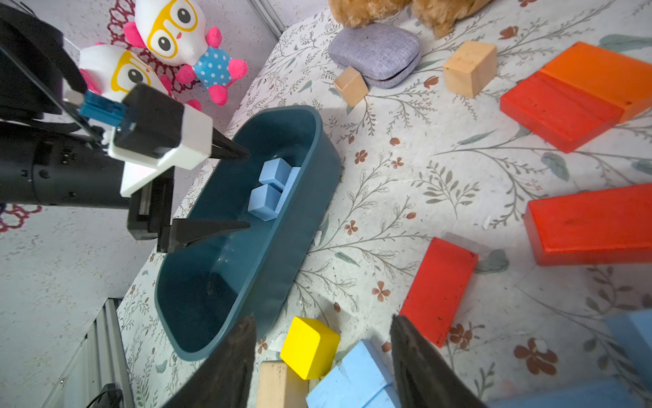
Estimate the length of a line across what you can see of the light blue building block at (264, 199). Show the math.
Real size: about 4.3 cm
Edge pixels: (261, 219), (267, 184)
Size in the image = sqrt((267 - 261)^2 + (219 - 184)^2) = 36 px
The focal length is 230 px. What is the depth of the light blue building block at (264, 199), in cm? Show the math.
Depth = focal length * real size / size in the image = 230 * 4.3 / 36 = 27.5 cm
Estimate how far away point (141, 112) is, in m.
0.132
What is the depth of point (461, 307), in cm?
15.3
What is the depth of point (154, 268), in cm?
43.5
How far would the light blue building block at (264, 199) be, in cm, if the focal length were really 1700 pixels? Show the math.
Depth = focal length * real size / size in the image = 1700 * 4.3 / 36 = 203.1 cm
